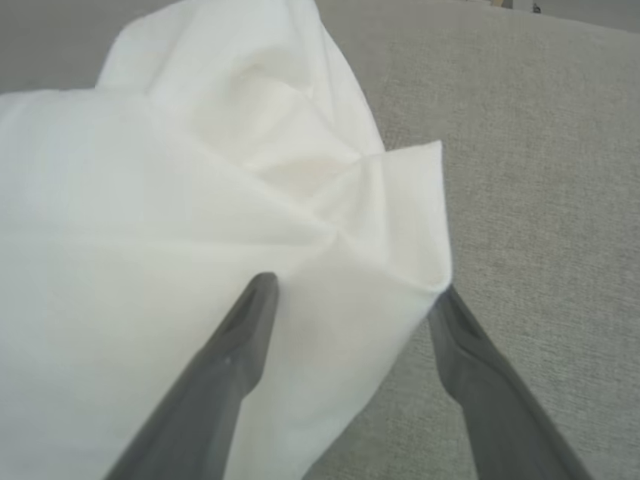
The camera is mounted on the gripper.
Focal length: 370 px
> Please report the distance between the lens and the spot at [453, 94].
Roughly 8.8 inches.
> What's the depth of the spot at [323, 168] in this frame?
Somewhere near 6.0 inches.
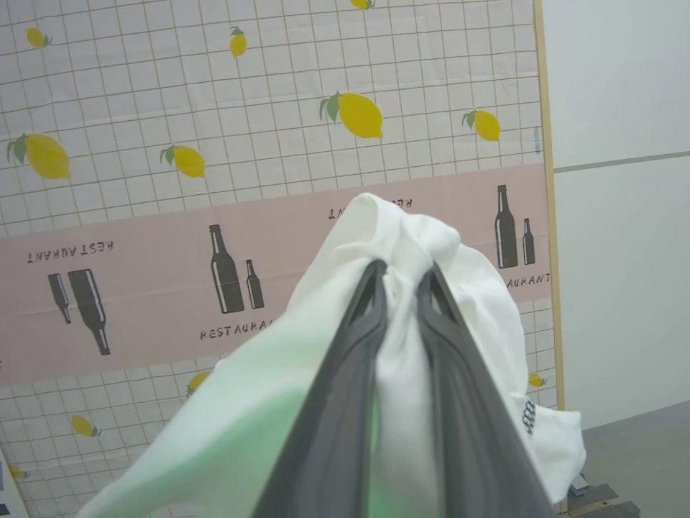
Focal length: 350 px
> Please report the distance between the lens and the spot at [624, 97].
Roughly 29.6 inches.
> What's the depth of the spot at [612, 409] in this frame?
Somewhere near 37.5 inches.
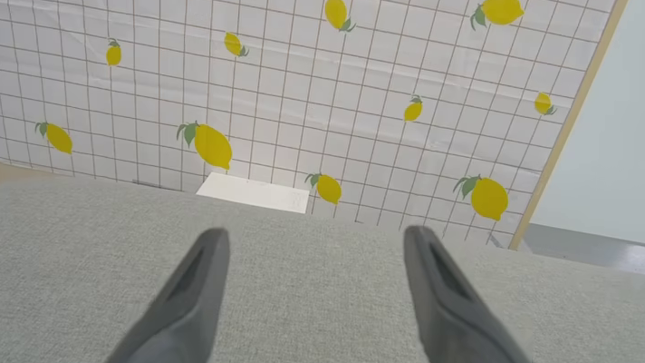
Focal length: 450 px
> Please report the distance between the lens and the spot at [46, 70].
Roughly 33.8 inches.
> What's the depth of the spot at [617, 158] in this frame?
Somewhere near 41.3 inches.
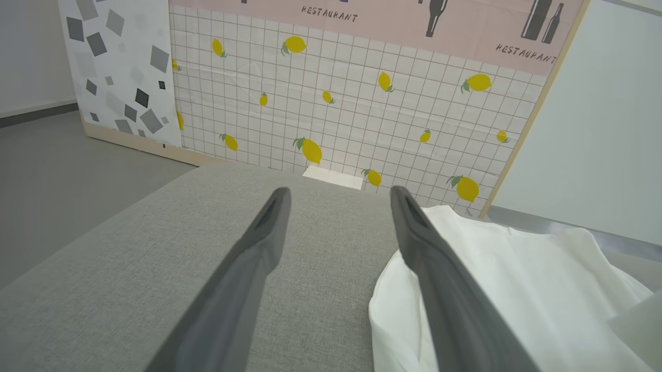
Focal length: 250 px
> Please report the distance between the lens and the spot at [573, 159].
Roughly 36.3 inches.
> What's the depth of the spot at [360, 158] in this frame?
Somewhere near 36.6 inches.
